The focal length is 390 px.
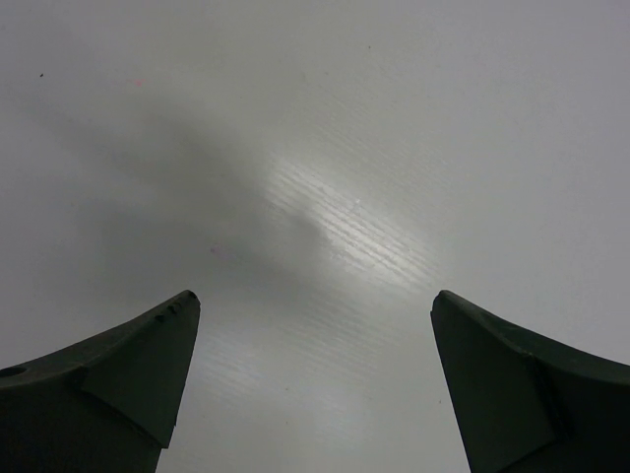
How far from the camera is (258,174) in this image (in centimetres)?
24.7

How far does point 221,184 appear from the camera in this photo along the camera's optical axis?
244mm

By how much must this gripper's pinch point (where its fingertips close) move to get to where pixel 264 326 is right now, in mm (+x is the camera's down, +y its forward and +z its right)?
(35, 112, -31)

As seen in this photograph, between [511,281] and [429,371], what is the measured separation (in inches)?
3.59

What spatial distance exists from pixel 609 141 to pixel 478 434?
0.942 ft

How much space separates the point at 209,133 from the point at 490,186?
196mm

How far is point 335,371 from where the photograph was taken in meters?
0.274

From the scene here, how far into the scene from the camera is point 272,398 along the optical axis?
268mm

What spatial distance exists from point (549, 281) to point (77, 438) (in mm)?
318

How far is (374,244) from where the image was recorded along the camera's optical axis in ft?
0.873

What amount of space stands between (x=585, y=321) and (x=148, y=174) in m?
0.344

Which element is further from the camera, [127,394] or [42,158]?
[42,158]

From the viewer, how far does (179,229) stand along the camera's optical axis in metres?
0.243

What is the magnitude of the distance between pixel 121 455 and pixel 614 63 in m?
0.375

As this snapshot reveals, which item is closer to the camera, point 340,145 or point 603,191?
point 340,145

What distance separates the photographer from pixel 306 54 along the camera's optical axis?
0.243 m

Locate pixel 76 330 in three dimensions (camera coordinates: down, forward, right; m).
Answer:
(0.057, 0.240, -0.147)

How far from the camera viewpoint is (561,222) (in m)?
0.291

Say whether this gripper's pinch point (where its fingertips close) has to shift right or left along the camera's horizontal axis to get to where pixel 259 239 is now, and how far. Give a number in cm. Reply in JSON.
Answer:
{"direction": "left", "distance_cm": 3.3}

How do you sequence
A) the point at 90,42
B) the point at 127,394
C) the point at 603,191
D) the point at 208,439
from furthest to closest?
1. the point at 603,191
2. the point at 208,439
3. the point at 90,42
4. the point at 127,394

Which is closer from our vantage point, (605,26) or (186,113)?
(186,113)

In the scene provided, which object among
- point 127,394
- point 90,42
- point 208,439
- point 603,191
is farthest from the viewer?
point 603,191

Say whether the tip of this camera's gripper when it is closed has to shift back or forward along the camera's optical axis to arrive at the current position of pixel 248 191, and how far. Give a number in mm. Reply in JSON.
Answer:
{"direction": "forward", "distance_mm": 98}

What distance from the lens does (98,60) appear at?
223mm

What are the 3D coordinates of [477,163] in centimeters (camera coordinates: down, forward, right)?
(-5.3, 27.2, 11.6)

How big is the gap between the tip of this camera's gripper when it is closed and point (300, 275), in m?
0.112

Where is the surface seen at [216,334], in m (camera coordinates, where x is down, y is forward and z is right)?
(0.063, 0.255, -0.064)
